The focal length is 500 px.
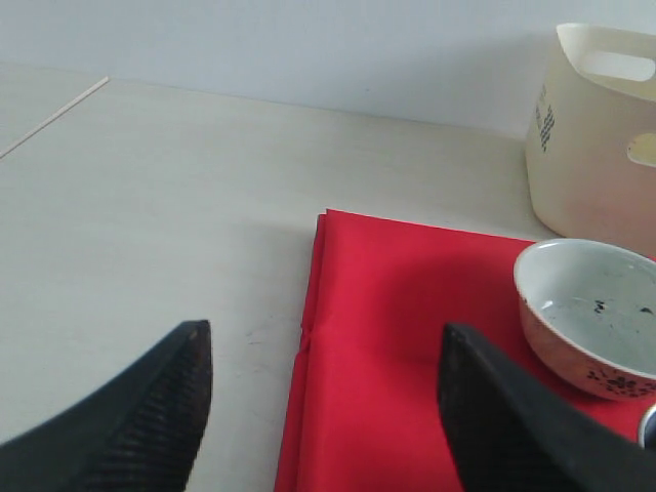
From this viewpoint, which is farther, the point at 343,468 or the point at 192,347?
the point at 343,468

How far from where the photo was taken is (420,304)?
0.362m

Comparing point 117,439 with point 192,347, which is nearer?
point 117,439

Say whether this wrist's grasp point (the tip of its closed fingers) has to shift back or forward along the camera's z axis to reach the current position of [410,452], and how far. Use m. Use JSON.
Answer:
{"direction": "forward", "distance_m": 0.153}

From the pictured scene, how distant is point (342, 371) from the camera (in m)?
0.306

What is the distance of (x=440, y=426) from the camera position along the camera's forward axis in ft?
0.947

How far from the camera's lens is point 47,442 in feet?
0.225

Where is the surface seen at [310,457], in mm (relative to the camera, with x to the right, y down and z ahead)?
(-8, 118, 256)

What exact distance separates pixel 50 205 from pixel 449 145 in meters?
0.434

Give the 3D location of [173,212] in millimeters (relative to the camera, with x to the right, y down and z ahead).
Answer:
(-137, -10, 453)

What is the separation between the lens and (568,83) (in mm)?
425

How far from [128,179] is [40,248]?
0.116 m

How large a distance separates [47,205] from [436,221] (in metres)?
0.349

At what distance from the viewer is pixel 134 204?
0.458 meters

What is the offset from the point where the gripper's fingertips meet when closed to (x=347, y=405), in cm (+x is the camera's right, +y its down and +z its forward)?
(1.1, 7.2, 16.9)

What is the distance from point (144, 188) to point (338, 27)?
0.305m

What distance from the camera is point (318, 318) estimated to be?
0.340 meters

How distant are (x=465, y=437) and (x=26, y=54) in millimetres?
776

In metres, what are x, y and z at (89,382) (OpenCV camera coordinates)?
(-0.141, 0.095, 0.305)

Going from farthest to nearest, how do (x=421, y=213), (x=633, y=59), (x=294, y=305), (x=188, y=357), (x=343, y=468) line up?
(x=633, y=59) > (x=421, y=213) > (x=294, y=305) > (x=343, y=468) > (x=188, y=357)

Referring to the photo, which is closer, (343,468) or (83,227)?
(343,468)

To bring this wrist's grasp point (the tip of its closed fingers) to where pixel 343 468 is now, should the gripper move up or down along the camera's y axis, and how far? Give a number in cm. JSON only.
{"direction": "down", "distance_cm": 9.3}

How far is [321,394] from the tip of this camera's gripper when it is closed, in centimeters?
17.9

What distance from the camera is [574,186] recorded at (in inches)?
17.19

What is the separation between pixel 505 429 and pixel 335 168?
1.548 feet

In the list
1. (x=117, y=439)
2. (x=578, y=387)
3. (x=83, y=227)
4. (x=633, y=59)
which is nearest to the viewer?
(x=117, y=439)

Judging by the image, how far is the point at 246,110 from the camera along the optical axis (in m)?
0.648
